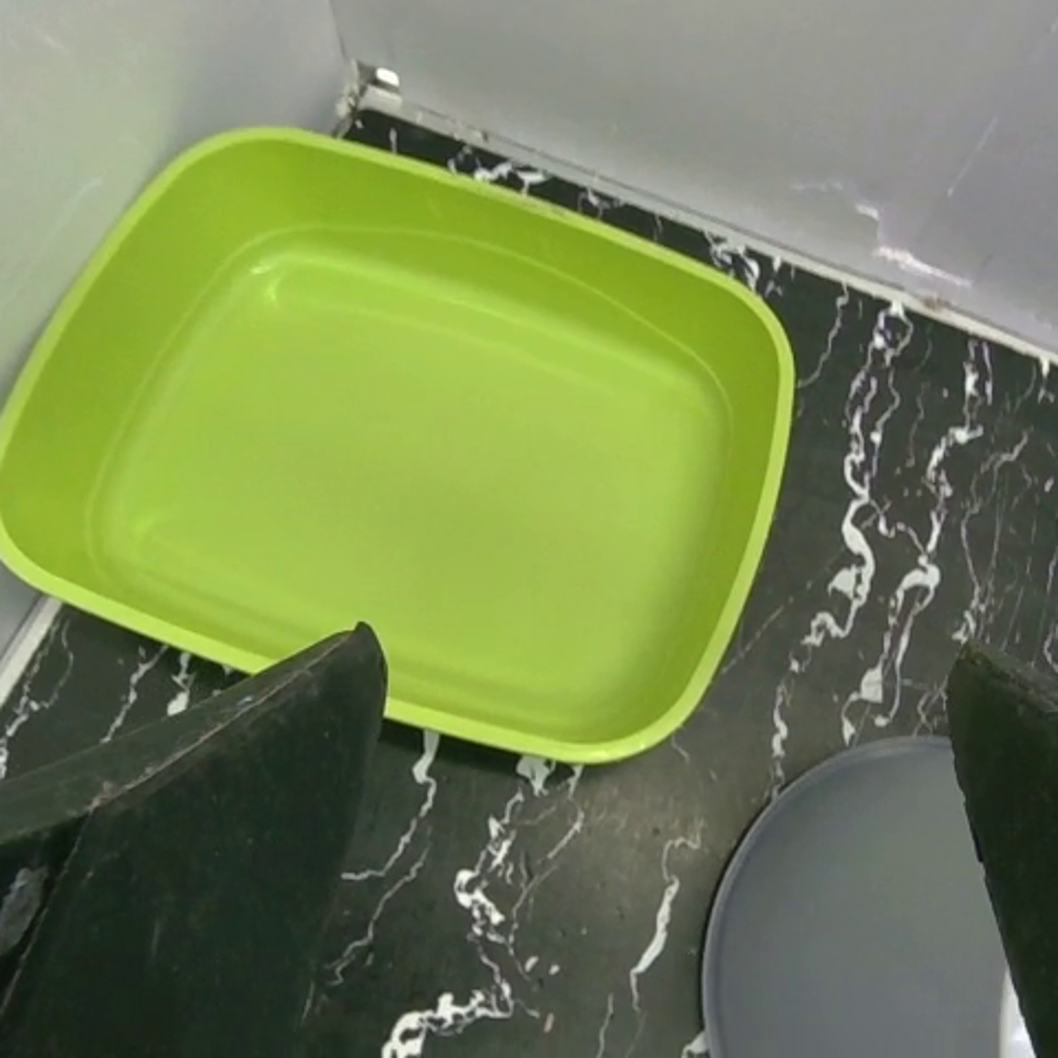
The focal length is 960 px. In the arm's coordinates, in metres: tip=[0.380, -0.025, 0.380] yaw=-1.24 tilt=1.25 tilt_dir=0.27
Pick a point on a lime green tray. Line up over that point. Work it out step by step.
Lime green tray: at (400, 406)
Spot straight below the gripper: (555, 830)
Offset right in the image ≈ -0.100 m
Offset up in the image ≈ 0.233 m
Image right, in the arm's axes = (cos(yaw), sin(yaw)) = (cos(-1.24), sin(-1.24)) = (0.325, -0.946)
Image up, in the arm's axes = (-sin(yaw), cos(yaw)) = (0.946, 0.325)
Move = offset right * image right + offset up * image up = -0.100 * (0.325, -0.946) + 0.233 * (0.946, 0.325) = (0.188, 0.170) m
New position = tip + move = (0.380, -0.025) + (0.188, 0.170) = (0.568, 0.145) m
Distance to move = sqrt(0.188^2 + 0.170^2) = 0.253 m
Lined up before the move (within 0.02 m)? 0.253 >= 0.02, so no
